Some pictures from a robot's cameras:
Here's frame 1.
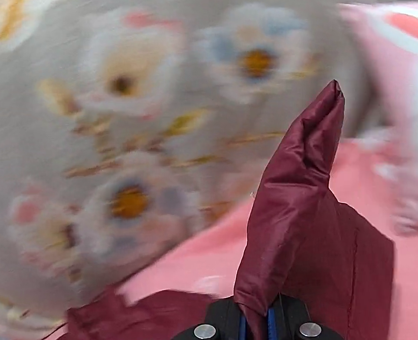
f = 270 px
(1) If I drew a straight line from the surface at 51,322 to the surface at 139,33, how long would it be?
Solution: About 25.5 inches, straight-line.
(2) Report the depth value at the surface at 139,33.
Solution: I'd say 13.0 inches.
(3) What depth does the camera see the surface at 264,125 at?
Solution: 16.6 inches from the camera.
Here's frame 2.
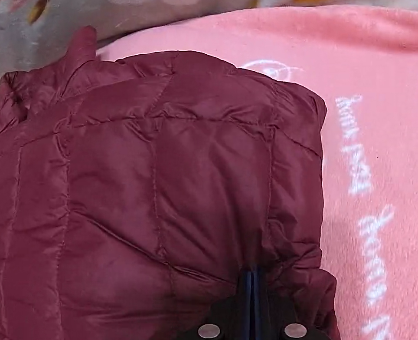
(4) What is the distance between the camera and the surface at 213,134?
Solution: About 4.9 inches.
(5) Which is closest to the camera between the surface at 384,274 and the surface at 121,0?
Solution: The surface at 384,274, it seems.
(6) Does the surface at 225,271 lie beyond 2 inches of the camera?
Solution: yes
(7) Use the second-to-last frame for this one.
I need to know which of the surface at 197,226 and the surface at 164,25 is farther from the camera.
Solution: The surface at 197,226.
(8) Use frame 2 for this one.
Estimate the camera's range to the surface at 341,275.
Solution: Estimated at 4.2 inches.
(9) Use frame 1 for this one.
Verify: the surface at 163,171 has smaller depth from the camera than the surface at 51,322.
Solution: yes
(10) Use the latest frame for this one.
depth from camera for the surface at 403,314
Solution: I'd say 3.4 inches.
